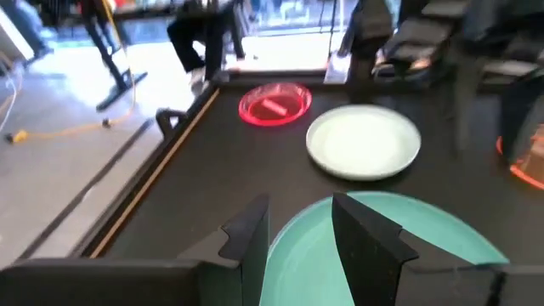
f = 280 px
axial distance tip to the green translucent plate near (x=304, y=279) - 15 centimeters
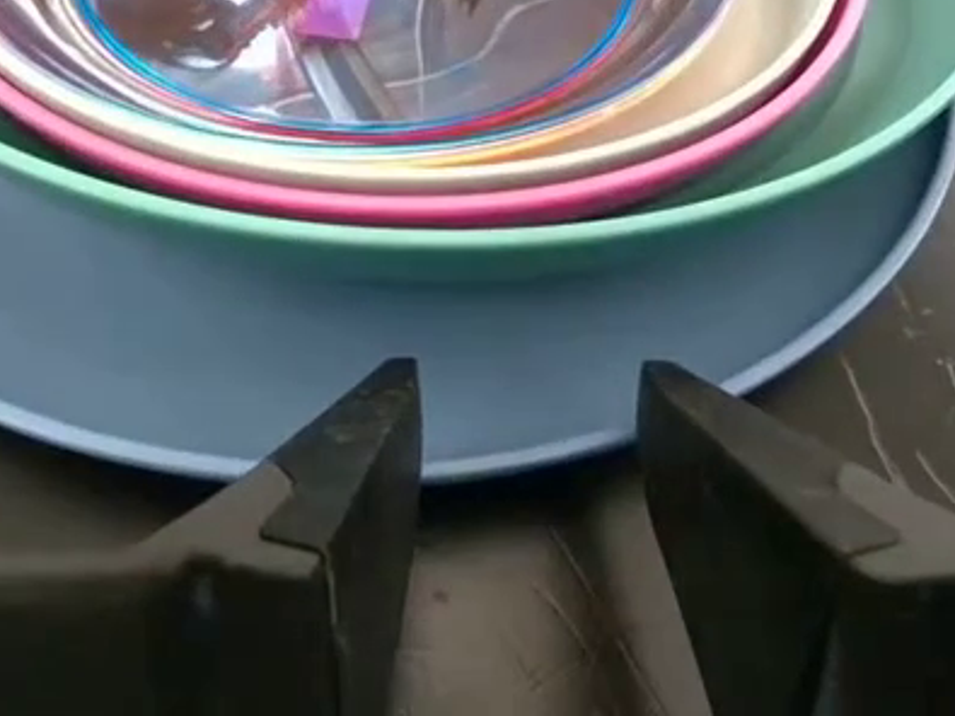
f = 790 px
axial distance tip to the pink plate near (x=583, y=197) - 2 centimeters
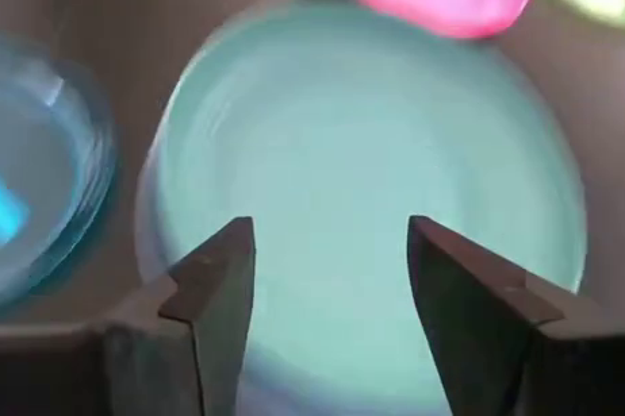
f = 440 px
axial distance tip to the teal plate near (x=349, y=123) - 20 centimeters
